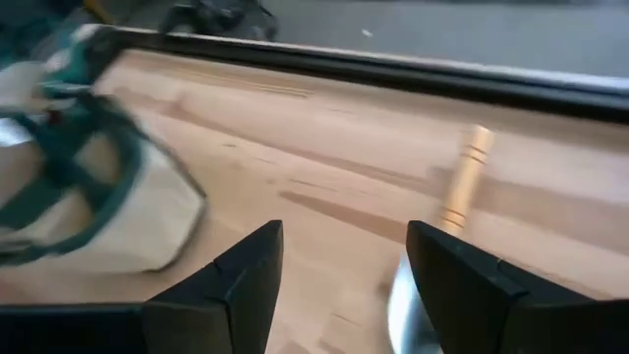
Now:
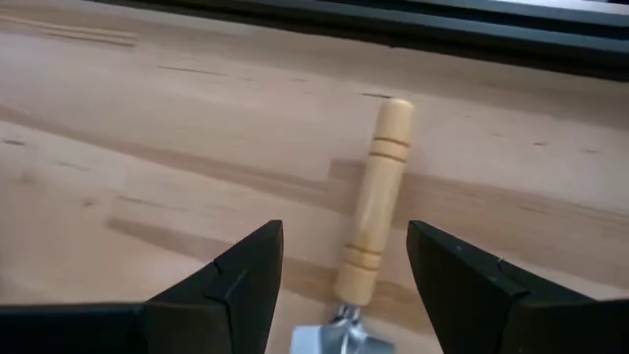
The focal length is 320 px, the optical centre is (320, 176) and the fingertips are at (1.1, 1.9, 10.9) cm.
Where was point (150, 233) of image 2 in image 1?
[307, 201]
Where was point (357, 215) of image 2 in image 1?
[448, 197]
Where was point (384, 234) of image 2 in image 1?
[468, 205]
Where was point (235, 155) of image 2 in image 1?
[368, 160]
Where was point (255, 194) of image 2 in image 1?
[380, 183]
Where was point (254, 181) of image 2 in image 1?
[380, 176]
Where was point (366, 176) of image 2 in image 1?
[456, 170]
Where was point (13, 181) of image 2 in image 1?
[226, 167]
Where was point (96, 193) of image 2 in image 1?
[276, 176]
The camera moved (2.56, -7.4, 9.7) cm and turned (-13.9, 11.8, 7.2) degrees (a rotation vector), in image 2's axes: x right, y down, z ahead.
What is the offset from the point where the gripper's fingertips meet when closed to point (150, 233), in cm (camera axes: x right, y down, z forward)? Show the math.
Match in image 1: (307, 201)
Lens distortion: small
Without the rotation = (307, 201) rotated by (13.9, -11.8, -7.2) degrees = (237, 128)
Parallax in y = 128 − 233 = -105 px
Pixels from centre = 128 − 176 = -48 px
Depth = (focal length × move down − pixels from centre × move ahead) ÷ parallax = (320 × (-7.4) − (-48) × 9.7) ÷ (-105) = (-2368 − (-465.6)) ÷ (-105) = -1902.4 ÷ (-105) = 18.1 cm
Right of the camera = (x − centre x) × depth ÷ focal length = (150 − 320) × 18.1 ÷ 320 = -9.6 cm
Down from the camera = (y − centre y) × depth ÷ focal length = (233 − 176) × 18.1 ÷ 320 = 3.2 cm
Offset = (right, down, depth) − fingertips = (-9.6, 3.2, 18.1) − (1.1, 1.9, 10.9) = (-10.7, 1.3, 7.2) cm
Would closing now pinch that exact spot? no
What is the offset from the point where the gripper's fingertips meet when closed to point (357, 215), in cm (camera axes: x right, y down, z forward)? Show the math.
Match in image 1: (448, 197)
Lens distortion: small
Without the rotation = (448, 197) rotated by (13.9, -11.8, -7.2) degrees = (375, 108)
Parallax in y = 108 − 215 = -107 px
Pixels from centre = 108 − 176 = -68 px
Depth = (focal length × move down − pixels from centre × move ahead) ÷ parallax = (320 × (-7.4) − (-68) × 9.7) ÷ (-107) = (-2368 − (-659.6)) ÷ (-107) = -1708.4 ÷ (-107) = 16.0 cm
Right of the camera = (x − centre x) × depth ÷ focal length = (357 − 320) × 16.0 ÷ 320 = 1.9 cm
Down from the camera = (y − centre y) × depth ÷ focal length = (215 − 176) × 16.0 ÷ 320 = 1.9 cm
Offset = (right, down, depth) − fingertips = (1.9, 1.9, 16.0) − (1.1, 1.9, 10.9) = (0.8, 0.0, 5.1) cm
Would closing now pinch that exact spot? no
